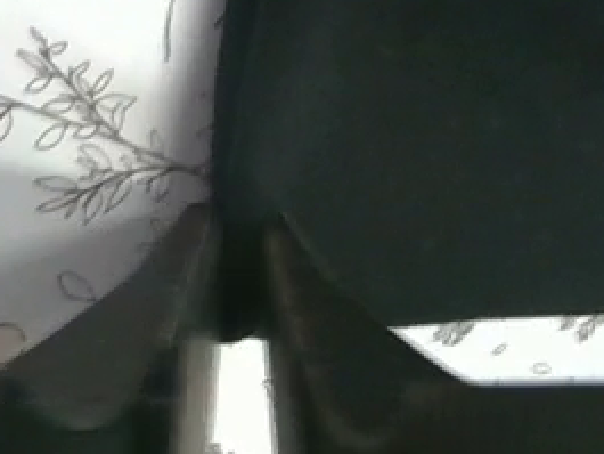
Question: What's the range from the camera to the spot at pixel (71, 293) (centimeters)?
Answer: 14.2 cm

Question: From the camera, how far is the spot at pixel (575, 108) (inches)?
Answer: 7.5 in

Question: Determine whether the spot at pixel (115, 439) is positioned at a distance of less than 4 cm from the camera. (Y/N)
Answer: N

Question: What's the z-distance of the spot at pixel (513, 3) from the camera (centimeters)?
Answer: 16.8 cm

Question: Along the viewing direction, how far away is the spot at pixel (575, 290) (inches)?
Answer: 8.6 in

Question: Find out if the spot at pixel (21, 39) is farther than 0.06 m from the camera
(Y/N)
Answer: Y

